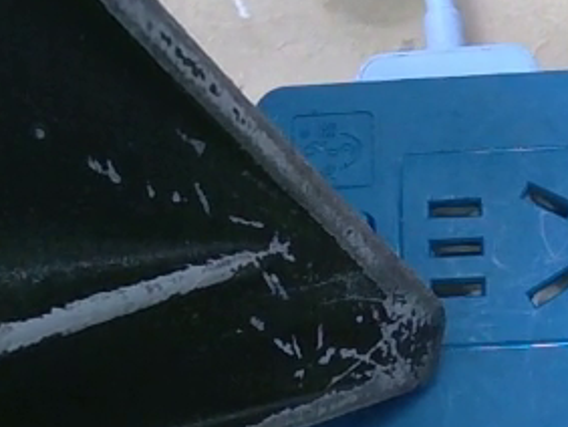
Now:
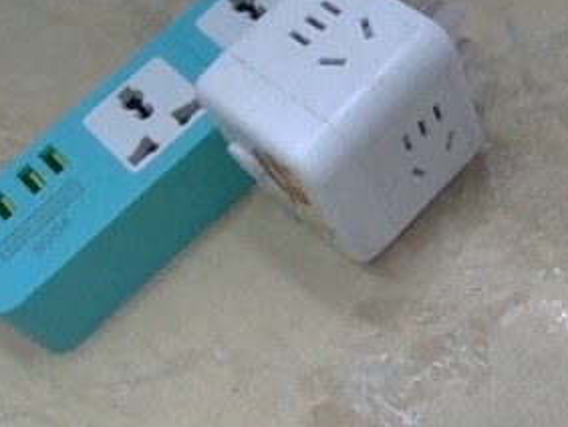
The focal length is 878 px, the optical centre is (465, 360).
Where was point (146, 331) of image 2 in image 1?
out of view
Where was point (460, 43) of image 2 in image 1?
out of view
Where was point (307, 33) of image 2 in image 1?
out of view
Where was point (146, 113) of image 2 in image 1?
out of view
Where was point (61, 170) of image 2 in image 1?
out of view
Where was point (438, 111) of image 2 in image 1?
out of view
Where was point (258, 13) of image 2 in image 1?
out of view
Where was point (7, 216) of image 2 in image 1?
out of view
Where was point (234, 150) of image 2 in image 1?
out of view
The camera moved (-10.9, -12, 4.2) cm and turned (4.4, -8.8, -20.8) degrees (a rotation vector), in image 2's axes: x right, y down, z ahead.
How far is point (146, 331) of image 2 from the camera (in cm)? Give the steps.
Same point in image 1: out of view, so can't triangulate
Estimated depth ≈ 28.6 cm
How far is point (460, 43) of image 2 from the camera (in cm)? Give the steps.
Same point in image 1: out of view, so can't triangulate
Estimated depth ≈ 30.5 cm
